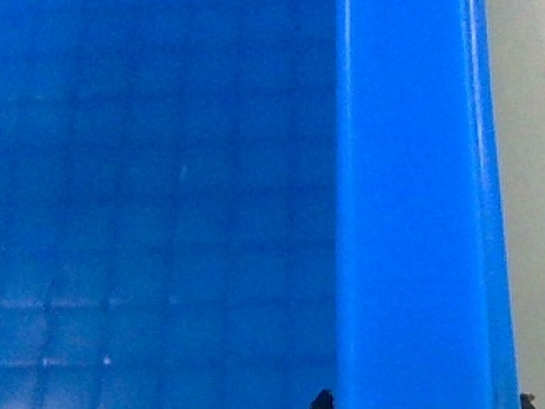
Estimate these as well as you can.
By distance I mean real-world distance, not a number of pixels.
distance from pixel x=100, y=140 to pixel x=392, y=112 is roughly 21 centimeters
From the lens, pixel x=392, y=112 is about 8 centimeters away.
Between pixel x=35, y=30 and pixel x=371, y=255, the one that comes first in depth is pixel x=371, y=255.
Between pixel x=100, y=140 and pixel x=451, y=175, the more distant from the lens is pixel x=100, y=140.
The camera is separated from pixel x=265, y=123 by 26 centimeters.
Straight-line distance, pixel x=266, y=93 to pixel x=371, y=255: 20 centimeters.
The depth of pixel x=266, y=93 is 27 centimeters.
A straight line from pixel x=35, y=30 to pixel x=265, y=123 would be 11 centimeters long.
